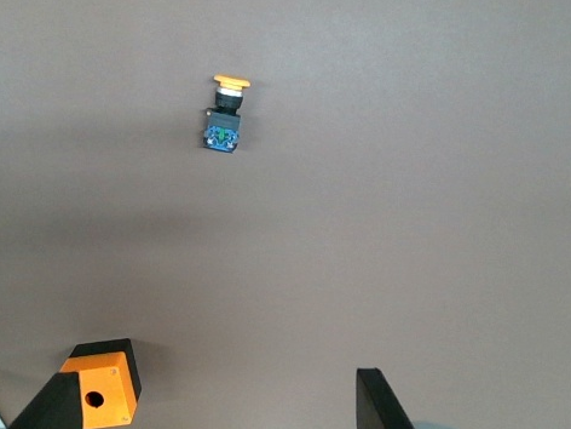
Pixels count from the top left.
The z-distance from the camera to the spot at pixel (370, 162) is 54.2 centimeters.
Relative to the camera, the spot at pixel (484, 251) sits at a depth of 58.3 centimeters.
The spot at pixel (137, 427) appears at a camera distance of 60.6 centimeters.
The spot at pixel (298, 241) is at a depth of 55.9 centimeters.
Depth comparison of the spot at pixel (478, 347) and the spot at pixel (294, 23): the farther is the spot at pixel (478, 347).
Seen from the camera, the spot at pixel (62, 275) lies at a depth of 54.4 centimeters.
